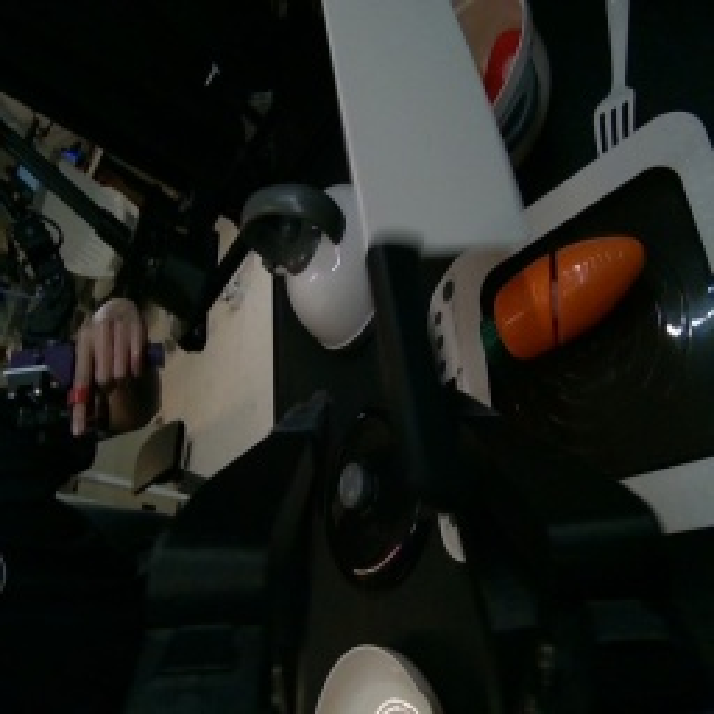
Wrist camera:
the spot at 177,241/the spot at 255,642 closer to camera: the spot at 255,642
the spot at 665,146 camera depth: 20.9cm
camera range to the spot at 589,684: 6.4cm
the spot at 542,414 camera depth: 23.1cm
